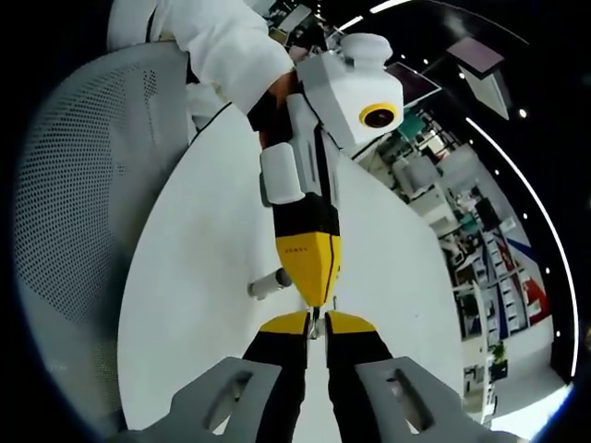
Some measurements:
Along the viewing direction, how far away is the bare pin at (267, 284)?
0.19 m.
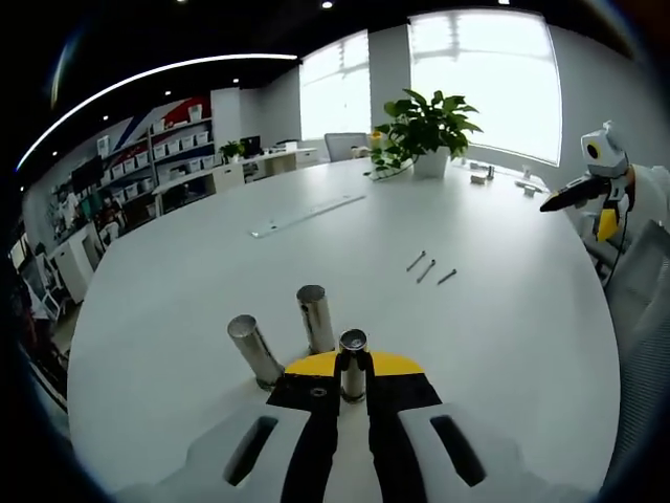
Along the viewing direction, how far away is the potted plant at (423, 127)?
0.68 m.
